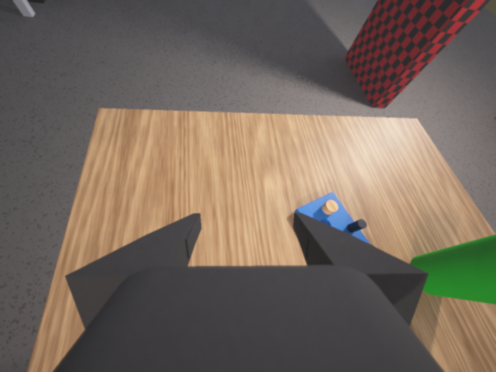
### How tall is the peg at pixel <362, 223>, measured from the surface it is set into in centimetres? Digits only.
2.4

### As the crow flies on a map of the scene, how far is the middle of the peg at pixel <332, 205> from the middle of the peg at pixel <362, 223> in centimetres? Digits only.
4.1

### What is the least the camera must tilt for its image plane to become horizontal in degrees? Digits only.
29

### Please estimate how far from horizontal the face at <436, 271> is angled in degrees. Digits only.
84

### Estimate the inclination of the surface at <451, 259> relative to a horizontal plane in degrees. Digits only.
84

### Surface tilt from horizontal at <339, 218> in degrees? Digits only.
0

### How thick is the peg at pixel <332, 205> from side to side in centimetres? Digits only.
1.8

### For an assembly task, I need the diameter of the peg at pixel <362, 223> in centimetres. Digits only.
1.3

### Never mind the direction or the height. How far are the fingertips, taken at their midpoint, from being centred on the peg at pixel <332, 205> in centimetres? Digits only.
15.1

